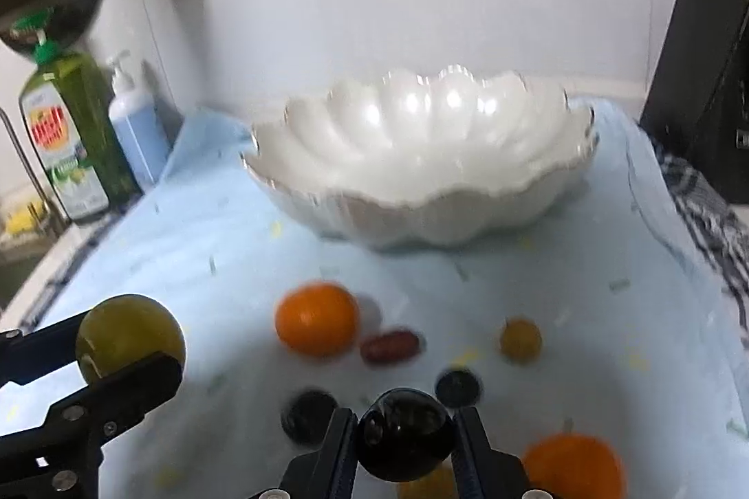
- For the small dark round fruit at pixel x=407, y=432 to reach the green soap bottle, which depth direction relative to the camera is needed: farther or closer?
= farther
- Within the camera frame, is the green soap bottle situated up or down from the small dark round fruit at pixel x=407, y=432?
= up
- Getting the white bowl at pixel x=453, y=156 to the green soap bottle means moving it which way on screen, right or left?
= left
- Is the small dark round fruit at pixel x=407, y=432 narrow enough to go between the gripper's fingers at their full opening of 0.012 m? Write 1 for yes and 0 for no.
= 0
- Looking through the camera, how would the small dark round fruit at pixel x=407, y=432 have to move, left/right, up/down and forward/back, to end up at the white bowl at pixel x=453, y=156? [meters] Count right and down and forward as positive.
= (0.045, -0.174, 0.272)
